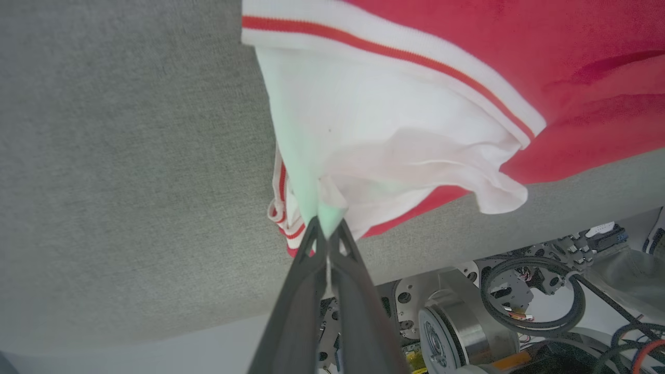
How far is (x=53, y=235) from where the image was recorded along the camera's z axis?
0.150 m

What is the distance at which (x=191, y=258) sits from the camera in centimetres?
17.6

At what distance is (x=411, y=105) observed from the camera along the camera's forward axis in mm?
152

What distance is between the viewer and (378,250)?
213mm

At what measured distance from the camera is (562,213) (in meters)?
0.251

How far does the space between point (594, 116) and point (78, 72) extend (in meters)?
0.328

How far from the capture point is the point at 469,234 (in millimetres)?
232

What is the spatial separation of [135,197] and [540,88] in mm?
269

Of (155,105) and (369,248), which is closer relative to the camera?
(155,105)

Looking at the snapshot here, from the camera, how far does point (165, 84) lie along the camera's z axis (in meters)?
0.131

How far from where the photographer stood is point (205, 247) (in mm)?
174

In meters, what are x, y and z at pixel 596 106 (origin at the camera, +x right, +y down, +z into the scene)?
(0.193, -0.068, 0.175)

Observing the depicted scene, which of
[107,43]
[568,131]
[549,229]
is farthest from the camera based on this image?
[549,229]

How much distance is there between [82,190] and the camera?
0.143 m

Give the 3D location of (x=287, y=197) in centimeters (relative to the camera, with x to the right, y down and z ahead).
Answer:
(-2.9, -0.1, 16.2)

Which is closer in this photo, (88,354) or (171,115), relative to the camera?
(171,115)

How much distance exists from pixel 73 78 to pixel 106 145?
0.036 metres

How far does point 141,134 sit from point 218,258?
0.093 metres

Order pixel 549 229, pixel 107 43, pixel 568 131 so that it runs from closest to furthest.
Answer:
pixel 107 43
pixel 568 131
pixel 549 229

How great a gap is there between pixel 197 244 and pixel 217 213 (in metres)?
0.028

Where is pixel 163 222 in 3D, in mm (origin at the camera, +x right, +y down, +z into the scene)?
(-108, 15, 160)

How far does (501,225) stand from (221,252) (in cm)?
24.4
